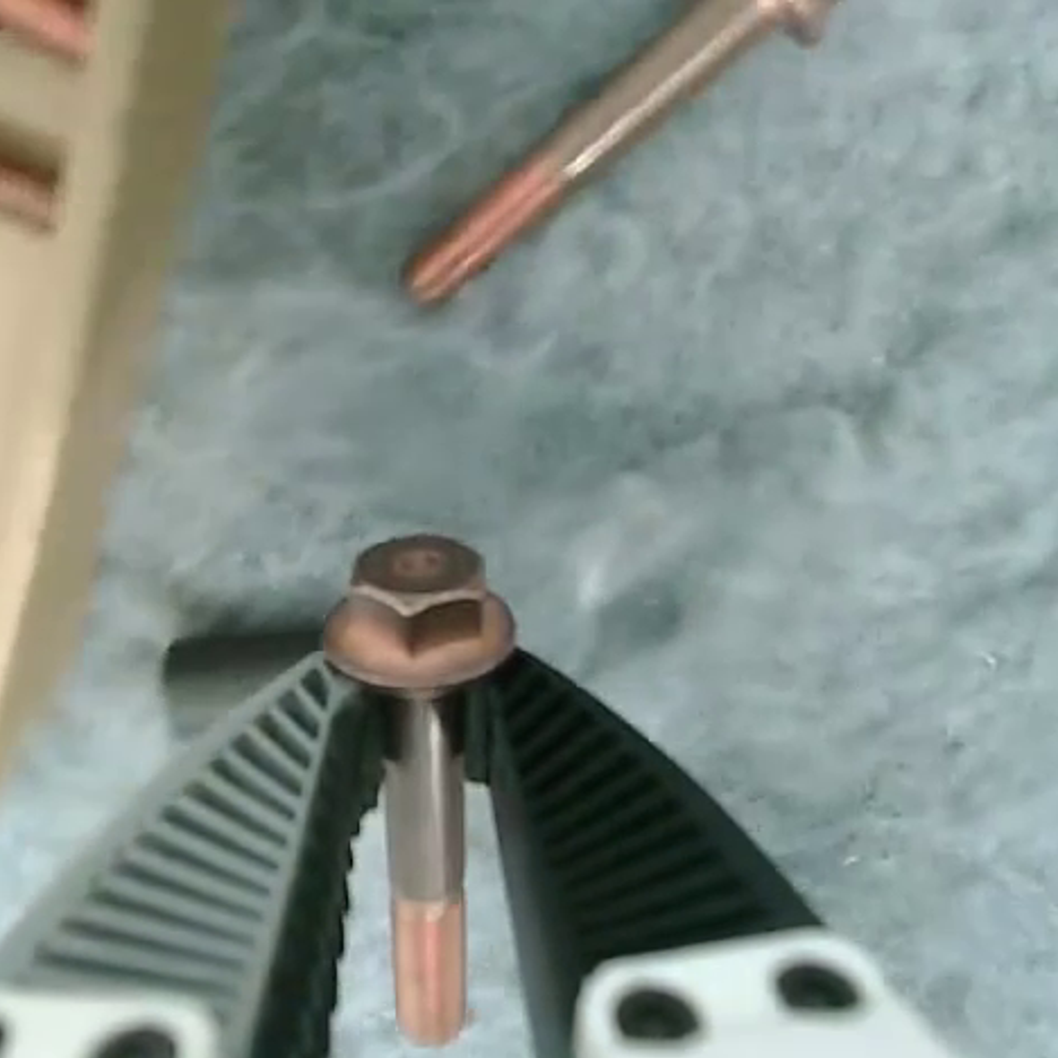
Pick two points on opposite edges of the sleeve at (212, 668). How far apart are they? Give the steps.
True span ≈ 2.4 cm
Edges: (167, 700), (284, 619)
Apparent span = sqrt((284 - 167)^2 + (700 - 619)^2) = 142 px
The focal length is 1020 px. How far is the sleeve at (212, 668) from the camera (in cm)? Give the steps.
Distance from the camera = focal length * true span / apparent span = 1020 * 2.4 / 142 = 17.2 cm
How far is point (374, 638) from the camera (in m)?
0.114
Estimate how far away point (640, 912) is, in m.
0.086
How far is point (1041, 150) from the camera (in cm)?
15.7
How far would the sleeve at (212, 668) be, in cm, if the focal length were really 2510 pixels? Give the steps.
Distance from the camera = focal length * true span / apparent span = 2510 * 2.4 / 142 = 42.4 cm
